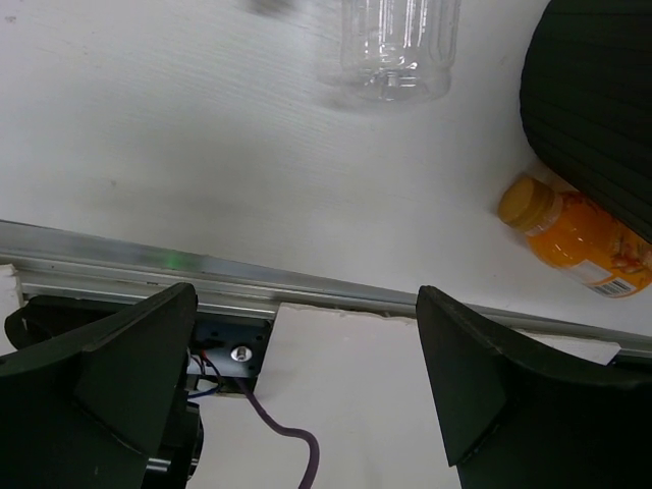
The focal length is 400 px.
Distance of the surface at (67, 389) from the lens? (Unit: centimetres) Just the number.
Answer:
7.6
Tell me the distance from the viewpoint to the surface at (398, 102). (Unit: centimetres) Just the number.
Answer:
27.6
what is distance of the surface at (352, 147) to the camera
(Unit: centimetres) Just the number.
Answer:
28.8
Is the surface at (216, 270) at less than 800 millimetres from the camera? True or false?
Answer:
True.
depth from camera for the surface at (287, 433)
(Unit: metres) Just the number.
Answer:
0.340
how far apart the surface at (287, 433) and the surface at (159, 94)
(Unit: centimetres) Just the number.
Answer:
28.1
